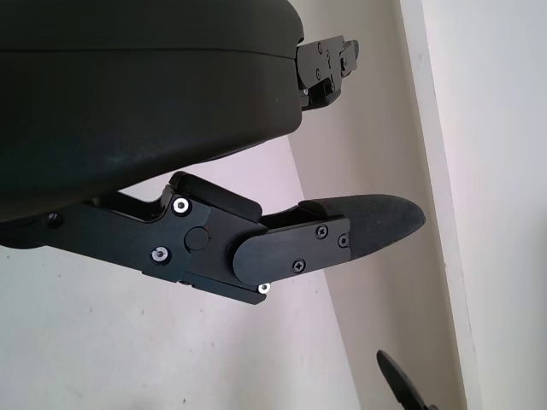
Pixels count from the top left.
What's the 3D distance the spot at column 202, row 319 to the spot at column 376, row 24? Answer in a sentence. distance from the spot at column 202, row 319 to the spot at column 376, row 24 is roughly 449 mm
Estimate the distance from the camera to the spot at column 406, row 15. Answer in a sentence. The spot at column 406, row 15 lies at roughly 440 mm from the camera.
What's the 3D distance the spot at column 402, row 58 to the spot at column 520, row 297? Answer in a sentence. The vector from the spot at column 402, row 58 to the spot at column 520, row 297 has a length of 417 mm.
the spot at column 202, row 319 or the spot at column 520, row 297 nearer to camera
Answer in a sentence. Of the spot at column 202, row 319 and the spot at column 520, row 297, nearest the camera position is the spot at column 202, row 319.
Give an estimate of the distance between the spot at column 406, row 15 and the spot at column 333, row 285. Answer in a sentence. The spot at column 333, row 285 lies at a distance from the spot at column 406, row 15 of about 450 mm.
